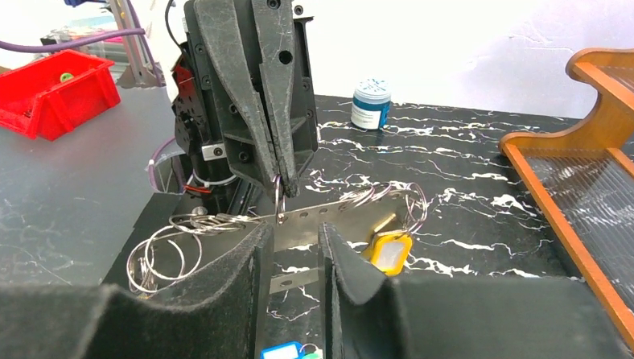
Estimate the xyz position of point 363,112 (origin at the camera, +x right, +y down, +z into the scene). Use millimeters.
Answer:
(78, -114, 597)

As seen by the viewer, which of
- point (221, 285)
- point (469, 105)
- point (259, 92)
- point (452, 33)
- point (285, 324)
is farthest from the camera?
point (469, 105)

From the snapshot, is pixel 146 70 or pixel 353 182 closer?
pixel 353 182

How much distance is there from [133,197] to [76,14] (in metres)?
0.824

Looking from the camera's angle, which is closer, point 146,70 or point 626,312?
point 626,312

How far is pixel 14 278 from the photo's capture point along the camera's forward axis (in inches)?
14.63

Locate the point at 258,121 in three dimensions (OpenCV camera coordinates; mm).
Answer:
(-29, -28, 172)

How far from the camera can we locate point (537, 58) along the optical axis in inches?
25.09

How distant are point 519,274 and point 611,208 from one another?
8.07 inches

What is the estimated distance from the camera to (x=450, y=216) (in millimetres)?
466

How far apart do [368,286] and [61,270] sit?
433 millimetres

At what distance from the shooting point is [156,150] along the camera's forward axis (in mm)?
544

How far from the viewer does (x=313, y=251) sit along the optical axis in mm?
414

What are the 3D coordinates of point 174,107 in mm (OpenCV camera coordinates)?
(-173, -87, 420)

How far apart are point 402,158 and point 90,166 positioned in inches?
18.86

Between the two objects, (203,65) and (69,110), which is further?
(69,110)

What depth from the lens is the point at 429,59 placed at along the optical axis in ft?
2.156

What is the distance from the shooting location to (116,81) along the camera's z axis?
28.34 inches

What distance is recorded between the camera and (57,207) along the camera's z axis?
452 mm

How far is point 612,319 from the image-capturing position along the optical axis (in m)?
0.349

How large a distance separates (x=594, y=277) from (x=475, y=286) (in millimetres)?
457

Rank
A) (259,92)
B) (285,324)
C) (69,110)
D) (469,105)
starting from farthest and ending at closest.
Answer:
(469,105) > (69,110) > (285,324) > (259,92)

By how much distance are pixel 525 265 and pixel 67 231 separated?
21.97 inches
